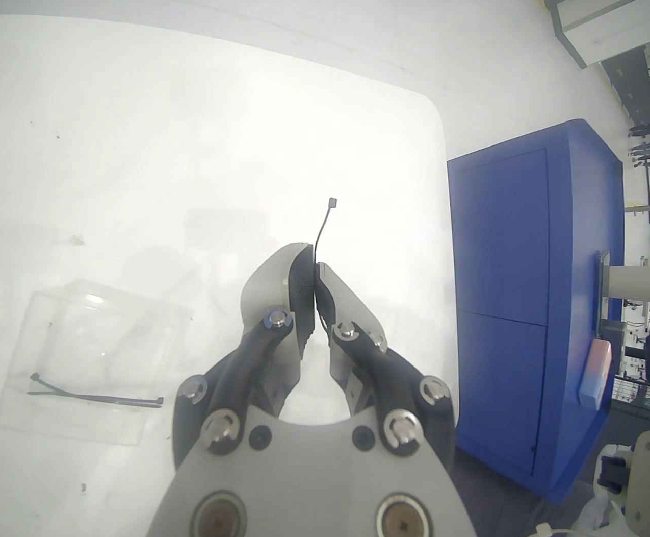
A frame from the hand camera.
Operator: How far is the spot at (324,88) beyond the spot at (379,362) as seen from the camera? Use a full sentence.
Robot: The spot at (324,88) is farther from the camera than the spot at (379,362) by 7.9 inches.
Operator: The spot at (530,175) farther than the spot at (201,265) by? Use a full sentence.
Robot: With the spot at (201,265) set to zero depth, the spot at (530,175) sits at 6.4 inches.
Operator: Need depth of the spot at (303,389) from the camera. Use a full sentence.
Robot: In this image, the depth of the spot at (303,389) is roughly 11.1 inches.
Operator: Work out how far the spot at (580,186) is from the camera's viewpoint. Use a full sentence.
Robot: The scene depth at the spot at (580,186) is 14.5 inches.
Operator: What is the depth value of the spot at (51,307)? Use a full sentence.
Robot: The range from the camera to the spot at (51,307) is 6.5 inches.
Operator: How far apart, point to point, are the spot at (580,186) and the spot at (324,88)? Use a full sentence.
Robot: Between the spot at (580,186) and the spot at (324,88), the distance is 16.6 inches.
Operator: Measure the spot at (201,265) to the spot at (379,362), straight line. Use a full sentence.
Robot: From the spot at (201,265) to the spot at (379,362) it is 7.8 inches.
